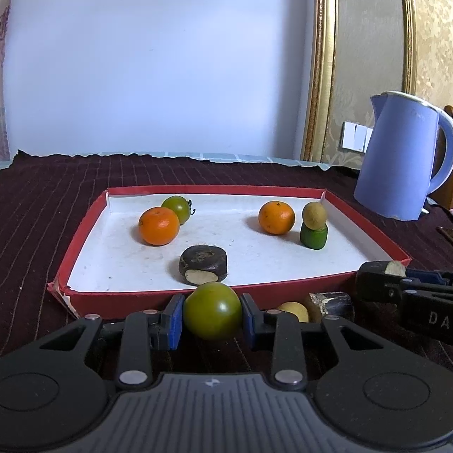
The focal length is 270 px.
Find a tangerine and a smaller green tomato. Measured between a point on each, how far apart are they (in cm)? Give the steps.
Tangerine: pixel (158, 226), depth ≈ 26.1 cm
Smaller green tomato: pixel (177, 203), depth ≈ 29.9 cm
Offset across the image ≈ 3.1 cm
Depth offset = 29.9 - 26.1 = 3.8 cm
Distance = sqrt(offset across the image^2 + depth offset^2) = sqrt(3.1^2 + 3.8^2) = 4.9 cm
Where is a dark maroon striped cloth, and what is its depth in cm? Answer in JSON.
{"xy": [0, 248], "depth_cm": 23.8}
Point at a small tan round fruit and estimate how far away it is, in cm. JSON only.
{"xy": [315, 216], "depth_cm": 26.2}
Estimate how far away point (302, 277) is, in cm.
24.3
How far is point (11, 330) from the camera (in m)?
0.15
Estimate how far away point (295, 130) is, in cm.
85.8
